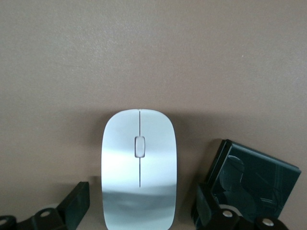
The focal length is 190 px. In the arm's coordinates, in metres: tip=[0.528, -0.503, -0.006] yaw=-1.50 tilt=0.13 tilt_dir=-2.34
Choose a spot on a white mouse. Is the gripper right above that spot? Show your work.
White mouse: at (139, 167)
Spot straight below the gripper: (143, 187)
Offset right in the picture ~ -0.003 m
Offset up in the picture ~ 0.027 m
Picture right, in the arm's axes = (cos(yaw), sin(yaw)) = (cos(-1.50), sin(-1.50)) = (0.071, -0.997)
Picture up, in the arm's axes = (-sin(yaw), cos(yaw)) = (0.997, 0.071)
Move = offset right * picture right + offset up * picture up = -0.003 * (0.071, -0.997) + 0.027 * (0.997, 0.071) = (0.027, 0.005) m
New position = tip + move = (0.528, -0.503) + (0.027, 0.005) = (0.555, -0.498) m
Length of the move = sqrt(0.027**2 + 0.005**2) = 0.027 m
Lined up (within 0.02 m)? 0.027 >= 0.02, so no
